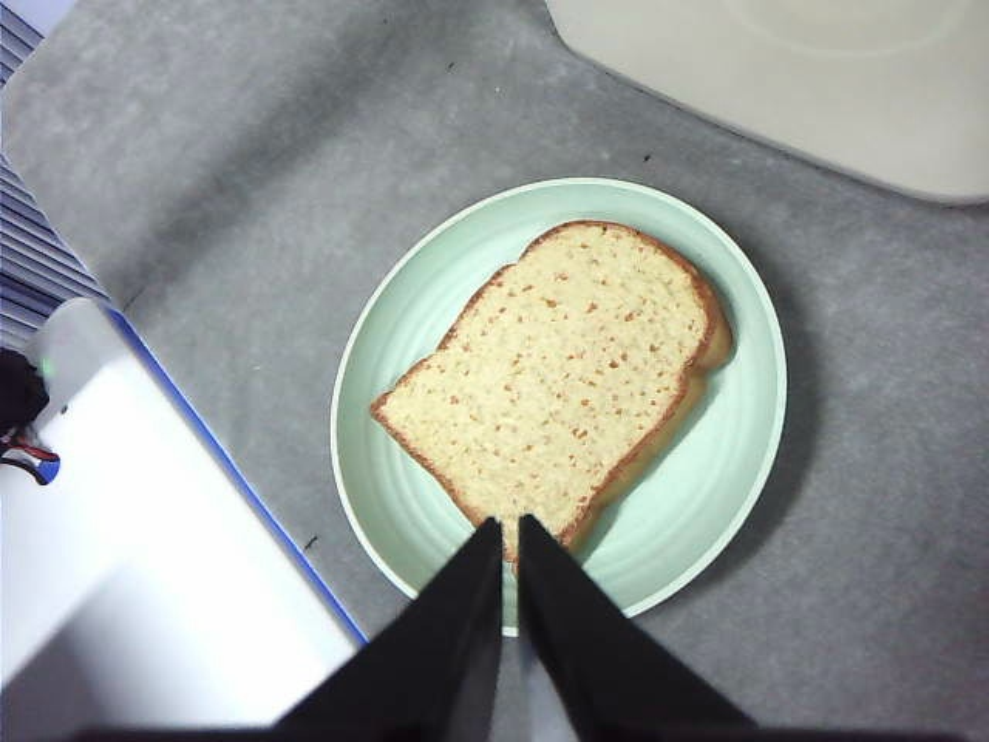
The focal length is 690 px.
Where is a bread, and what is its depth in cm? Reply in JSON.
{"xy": [567, 370], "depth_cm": 29.3}
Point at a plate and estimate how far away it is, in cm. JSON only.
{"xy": [668, 529], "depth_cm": 27.4}
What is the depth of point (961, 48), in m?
0.23
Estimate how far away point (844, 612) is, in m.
0.24
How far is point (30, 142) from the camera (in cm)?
56.9
